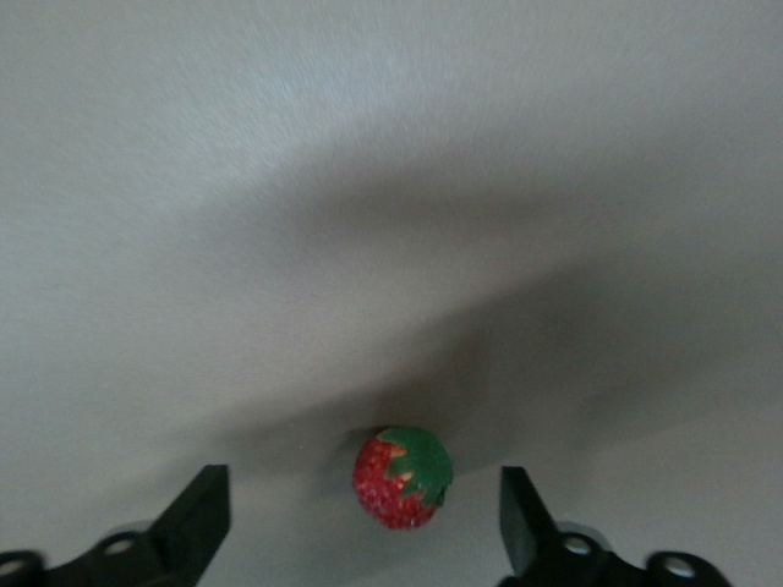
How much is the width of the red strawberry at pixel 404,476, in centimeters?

Approximately 3.1 centimeters.

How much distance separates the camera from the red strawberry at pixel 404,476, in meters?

Approximately 0.148 meters.

